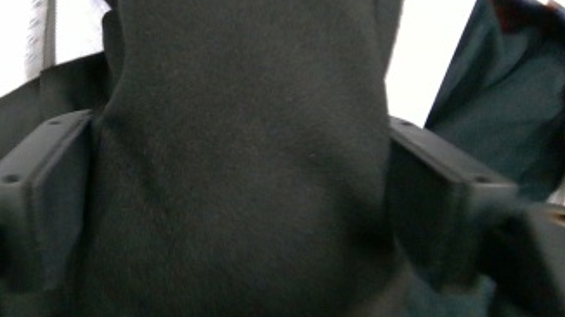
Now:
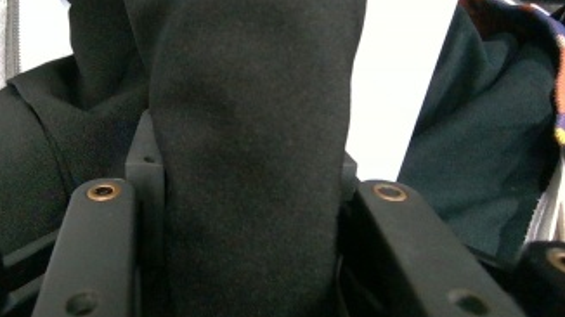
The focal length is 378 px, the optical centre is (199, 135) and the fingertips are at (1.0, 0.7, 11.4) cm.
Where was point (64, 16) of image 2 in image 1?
[98, 16]
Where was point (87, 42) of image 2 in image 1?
[114, 49]
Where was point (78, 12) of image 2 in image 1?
[109, 22]
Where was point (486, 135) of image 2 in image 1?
[494, 132]
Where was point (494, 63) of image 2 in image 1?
[511, 57]
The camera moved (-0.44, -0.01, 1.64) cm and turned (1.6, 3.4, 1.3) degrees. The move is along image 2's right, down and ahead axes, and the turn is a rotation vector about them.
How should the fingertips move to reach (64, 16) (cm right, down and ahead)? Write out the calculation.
Match in image 1: (98, 16)
Lens distortion: small
Without the rotation = (98, 16) rotated by (-1.6, -3.4, -1.3) degrees = (72, 28)
Disparity in y = 28 - 16 = 12 px
Pixels from centre = 28 - 135 = -107 px
Depth = (focal length * move down - pixels from centre * move ahead) / disparity = (378 * (-0.01) - (-107) * 1.64) / 12 = (-3.78 - (-175.48)) / 12 = 171.7 / 12 = 14.3 cm
Right of the camera = (x - centre x) * depth / focal length = (64 - 199) * 14.3 / 378 = -5.1 cm
Down from the camera = (y - centre y) * depth / focal length = (16 - 135) * 14.3 / 378 = -4.5 cm
Offset = (right, down, depth) - fingertips = (-5.1, -4.5, 14.3) - (1.0, 0.7, 11.4) = (-6.1, -5.2, 2.9) cm
Would the fingertips close on that exact spot? no
